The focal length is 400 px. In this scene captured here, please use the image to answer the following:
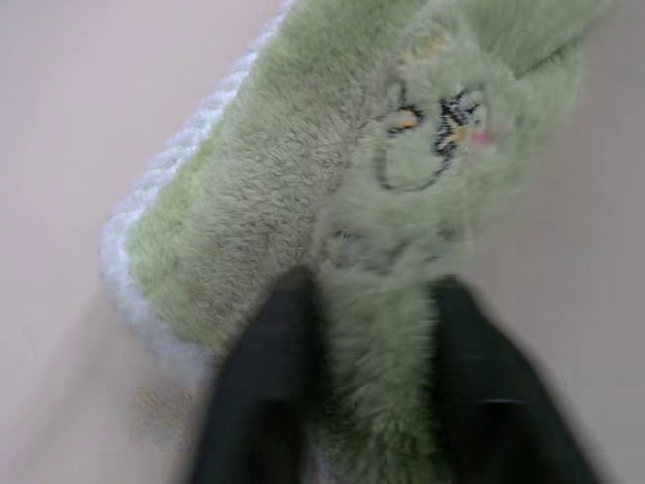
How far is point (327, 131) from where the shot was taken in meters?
0.112

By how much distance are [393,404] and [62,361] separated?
127 mm

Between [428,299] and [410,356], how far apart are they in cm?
1.1

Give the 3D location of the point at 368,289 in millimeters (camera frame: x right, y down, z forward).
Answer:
(9, 9, 75)

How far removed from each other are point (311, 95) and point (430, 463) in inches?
3.81

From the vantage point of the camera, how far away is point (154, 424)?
0.118 m

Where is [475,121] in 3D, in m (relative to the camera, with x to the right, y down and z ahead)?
(0.033, -0.027, 0.086)

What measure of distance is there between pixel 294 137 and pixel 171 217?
0.151ft

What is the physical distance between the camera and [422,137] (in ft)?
0.281

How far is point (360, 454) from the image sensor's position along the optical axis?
70 mm

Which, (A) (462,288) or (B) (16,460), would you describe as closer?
(A) (462,288)

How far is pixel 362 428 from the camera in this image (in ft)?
0.231

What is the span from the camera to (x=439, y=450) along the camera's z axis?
0.066 meters

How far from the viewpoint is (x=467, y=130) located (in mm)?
86

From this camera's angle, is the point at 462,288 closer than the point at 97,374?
Yes

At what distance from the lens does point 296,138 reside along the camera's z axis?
11.5 cm

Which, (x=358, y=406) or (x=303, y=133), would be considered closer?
(x=358, y=406)

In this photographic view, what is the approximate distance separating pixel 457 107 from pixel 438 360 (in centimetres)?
5.4

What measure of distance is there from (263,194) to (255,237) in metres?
0.013

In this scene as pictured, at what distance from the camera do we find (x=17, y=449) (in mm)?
138

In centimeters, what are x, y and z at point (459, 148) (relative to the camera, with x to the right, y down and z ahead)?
(2.9, -2.0, 8.5)
